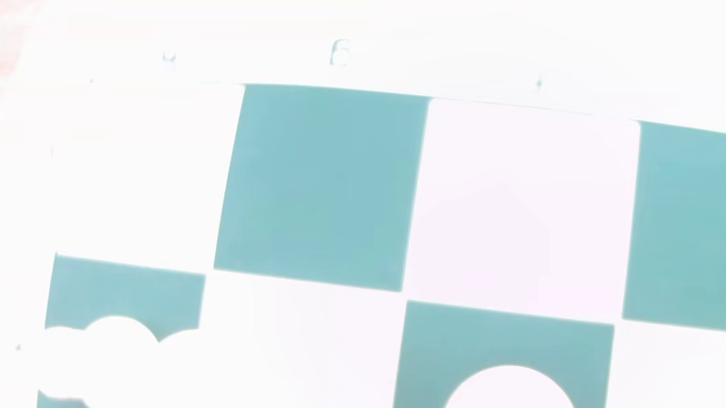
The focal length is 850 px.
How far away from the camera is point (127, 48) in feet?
0.565

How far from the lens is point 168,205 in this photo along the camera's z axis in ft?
0.533

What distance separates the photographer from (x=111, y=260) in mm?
163

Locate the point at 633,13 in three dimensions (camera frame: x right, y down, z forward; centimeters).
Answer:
(5.1, -3.8, 15.3)

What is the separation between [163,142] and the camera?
0.166 m

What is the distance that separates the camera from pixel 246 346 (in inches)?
6.05

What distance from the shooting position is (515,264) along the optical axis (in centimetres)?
14.7

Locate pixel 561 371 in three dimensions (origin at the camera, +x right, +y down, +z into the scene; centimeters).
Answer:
(3.4, 2.9, 14.2)

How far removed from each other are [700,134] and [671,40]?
1.9 cm

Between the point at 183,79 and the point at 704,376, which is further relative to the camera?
the point at 183,79

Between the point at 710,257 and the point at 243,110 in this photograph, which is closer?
the point at 710,257

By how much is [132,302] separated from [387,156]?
5.8cm

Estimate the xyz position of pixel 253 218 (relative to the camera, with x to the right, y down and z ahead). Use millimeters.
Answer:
(-21, 2, 158)

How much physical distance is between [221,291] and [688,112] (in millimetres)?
93

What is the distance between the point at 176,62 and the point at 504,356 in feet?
0.292

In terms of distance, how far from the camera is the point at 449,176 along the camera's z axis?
153mm

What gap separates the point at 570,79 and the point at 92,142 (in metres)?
0.098

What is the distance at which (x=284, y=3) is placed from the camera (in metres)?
0.167

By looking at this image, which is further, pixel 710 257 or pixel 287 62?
pixel 287 62

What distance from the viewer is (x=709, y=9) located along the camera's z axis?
0.494 ft
